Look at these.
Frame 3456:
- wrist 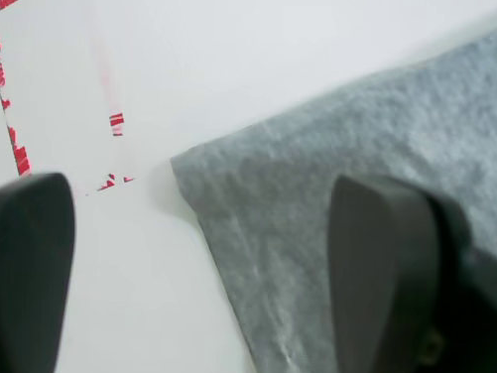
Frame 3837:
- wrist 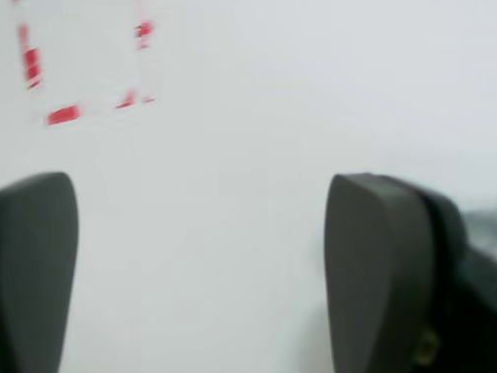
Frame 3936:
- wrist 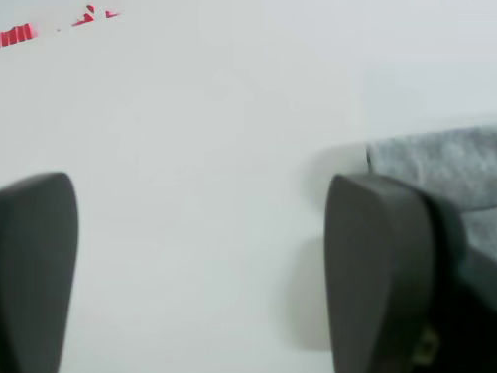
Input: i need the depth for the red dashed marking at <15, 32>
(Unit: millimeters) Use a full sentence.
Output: The estimated depth of the red dashed marking at <15, 32> from the camera is 286 mm.
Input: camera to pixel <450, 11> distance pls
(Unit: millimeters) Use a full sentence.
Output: The picture puts pixel <450, 11> at a depth of 233 mm.
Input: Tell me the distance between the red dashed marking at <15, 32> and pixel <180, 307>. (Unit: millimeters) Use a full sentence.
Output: Measured in 3D, the distance from the red dashed marking at <15, 32> to pixel <180, 307> is 169 mm.
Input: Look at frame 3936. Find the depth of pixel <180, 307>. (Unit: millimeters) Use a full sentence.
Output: The range from the camera to pixel <180, 307> is 269 mm.
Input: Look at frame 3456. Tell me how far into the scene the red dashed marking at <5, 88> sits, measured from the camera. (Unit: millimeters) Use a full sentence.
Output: The red dashed marking at <5, 88> is at a depth of 370 mm.
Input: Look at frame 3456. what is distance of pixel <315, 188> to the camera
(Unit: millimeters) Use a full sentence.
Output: The camera is separated from pixel <315, 188> by 285 mm.
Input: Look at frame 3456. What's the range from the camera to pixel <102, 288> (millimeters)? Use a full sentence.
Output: The depth at pixel <102, 288> is 325 mm.
